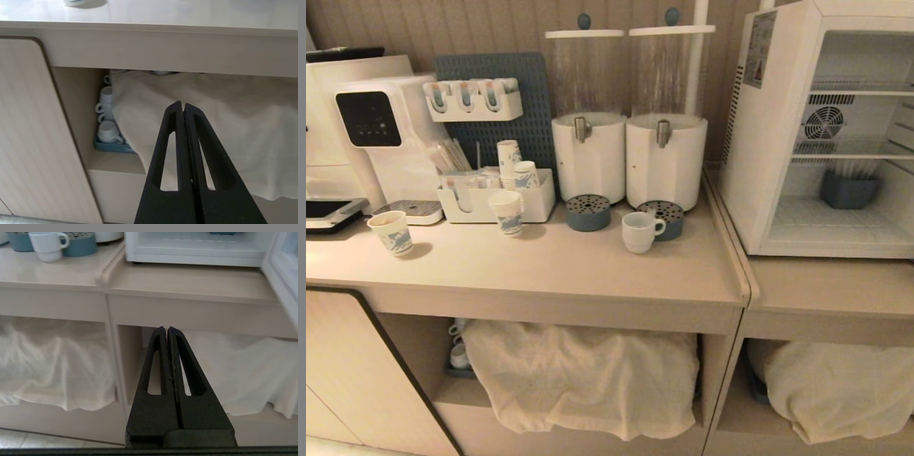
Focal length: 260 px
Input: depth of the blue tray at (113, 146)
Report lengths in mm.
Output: roughly 903 mm
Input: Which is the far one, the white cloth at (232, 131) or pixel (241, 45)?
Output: the white cloth at (232, 131)
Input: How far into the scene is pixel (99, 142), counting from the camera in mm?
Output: roughly 904 mm
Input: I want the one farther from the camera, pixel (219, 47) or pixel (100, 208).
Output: pixel (100, 208)
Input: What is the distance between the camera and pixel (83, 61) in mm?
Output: roughly 594 mm
